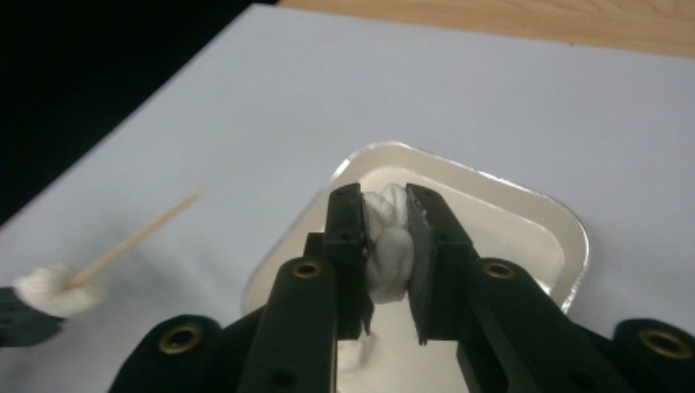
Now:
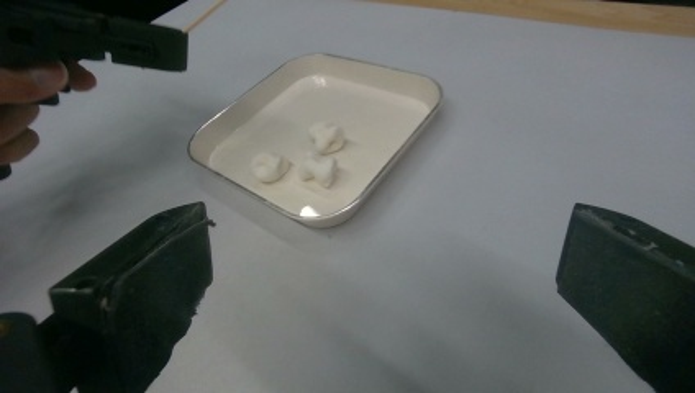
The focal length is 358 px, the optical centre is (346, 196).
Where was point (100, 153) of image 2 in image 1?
[149, 277]
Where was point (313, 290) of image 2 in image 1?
out of view
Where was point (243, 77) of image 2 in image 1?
[296, 162]
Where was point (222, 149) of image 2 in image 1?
hidden
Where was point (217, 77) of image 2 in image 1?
[265, 160]
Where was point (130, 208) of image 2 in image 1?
hidden
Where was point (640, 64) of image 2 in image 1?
out of view
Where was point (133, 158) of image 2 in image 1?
[183, 291]
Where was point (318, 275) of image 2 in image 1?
out of view
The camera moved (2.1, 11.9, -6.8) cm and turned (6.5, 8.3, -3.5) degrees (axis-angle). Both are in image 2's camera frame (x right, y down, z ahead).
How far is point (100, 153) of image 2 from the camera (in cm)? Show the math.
In image 1: (149, 277)
Lens distortion: small
Without the rotation = (149, 277) rotated by (-6.5, -8.3, 3.5) degrees = (60, 316)
Shift in y = 316 - 153 = 163 px
Pixels from centre = 316 - 196 = 120 px
Depth = (focal length * move down - pixels from centre * move ahead) / shift = (358 * 11.9 - 120 * (-6.8)) / 163 = (4260.2 - (-816)) / 163 = 5076.2 / 163 = 31.1 cm
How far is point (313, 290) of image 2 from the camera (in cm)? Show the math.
In image 1: out of view, so can't triangulate
Estimated depth: about 18.8 cm
